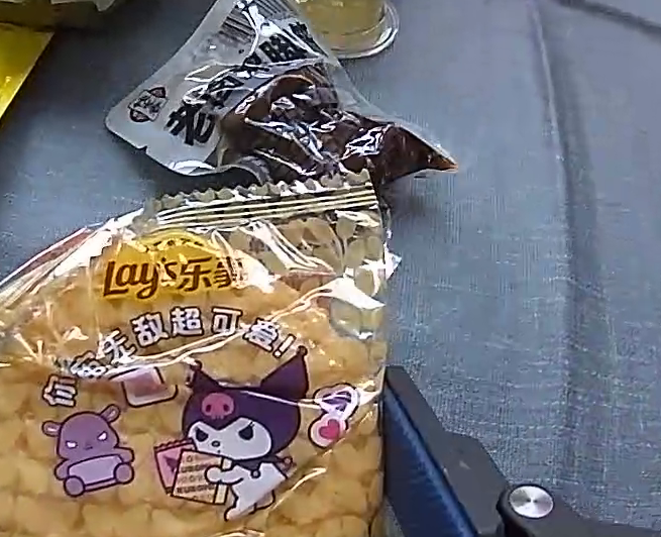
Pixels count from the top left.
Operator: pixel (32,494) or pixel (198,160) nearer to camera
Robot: pixel (32,494)
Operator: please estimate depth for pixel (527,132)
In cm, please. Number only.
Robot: 18.0
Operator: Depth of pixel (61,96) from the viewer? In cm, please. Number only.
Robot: 16.3
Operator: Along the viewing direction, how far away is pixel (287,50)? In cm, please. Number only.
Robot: 15.8
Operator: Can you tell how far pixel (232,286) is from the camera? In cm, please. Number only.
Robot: 11.1
